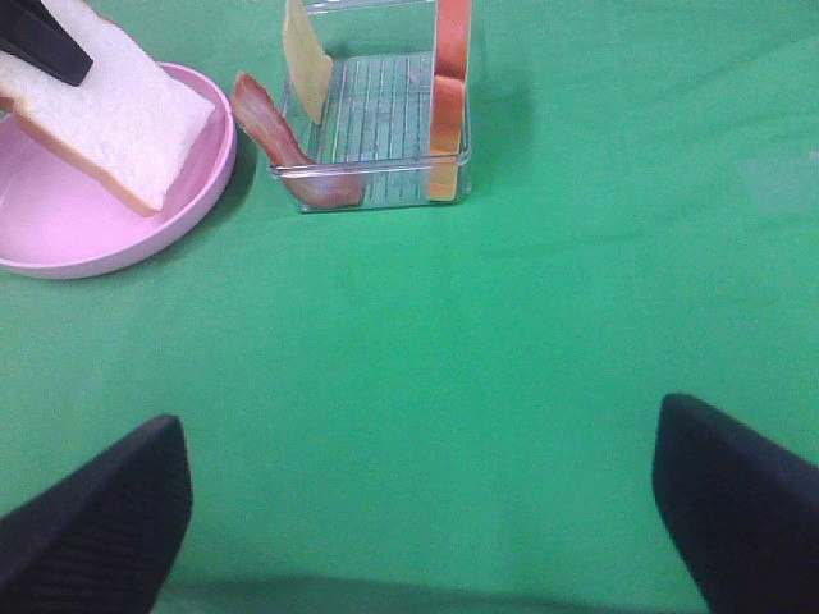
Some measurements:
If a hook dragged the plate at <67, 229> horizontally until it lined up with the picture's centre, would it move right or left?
Right
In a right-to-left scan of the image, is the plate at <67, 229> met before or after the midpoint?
After
